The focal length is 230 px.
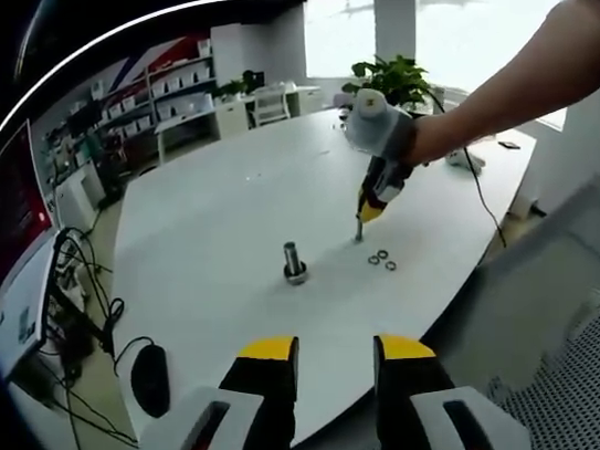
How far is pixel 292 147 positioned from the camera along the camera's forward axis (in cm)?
86.8

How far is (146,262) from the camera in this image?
448 millimetres

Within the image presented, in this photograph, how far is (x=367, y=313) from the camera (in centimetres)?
29.9

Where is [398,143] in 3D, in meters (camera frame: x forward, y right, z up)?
(0.254, 0.116, 0.101)

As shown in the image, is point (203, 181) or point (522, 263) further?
point (203, 181)

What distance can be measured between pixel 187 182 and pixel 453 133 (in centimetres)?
78.3

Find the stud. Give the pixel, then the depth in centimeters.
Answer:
[294,263], 34.0 centimeters

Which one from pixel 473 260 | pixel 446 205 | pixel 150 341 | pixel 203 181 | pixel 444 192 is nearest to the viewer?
pixel 150 341

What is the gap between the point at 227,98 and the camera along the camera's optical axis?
314.6 centimetres

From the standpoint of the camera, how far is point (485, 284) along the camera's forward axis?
0.276m

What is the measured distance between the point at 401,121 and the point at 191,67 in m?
5.579

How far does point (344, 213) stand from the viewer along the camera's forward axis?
1.591ft

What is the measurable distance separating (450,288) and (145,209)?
0.842 meters

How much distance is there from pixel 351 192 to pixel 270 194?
204 millimetres

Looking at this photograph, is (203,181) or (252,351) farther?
(203,181)

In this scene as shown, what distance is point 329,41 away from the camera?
2.999 m

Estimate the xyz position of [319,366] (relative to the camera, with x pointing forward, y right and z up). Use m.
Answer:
(0.250, 0.019, -0.173)

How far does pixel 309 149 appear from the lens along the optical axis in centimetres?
81.9
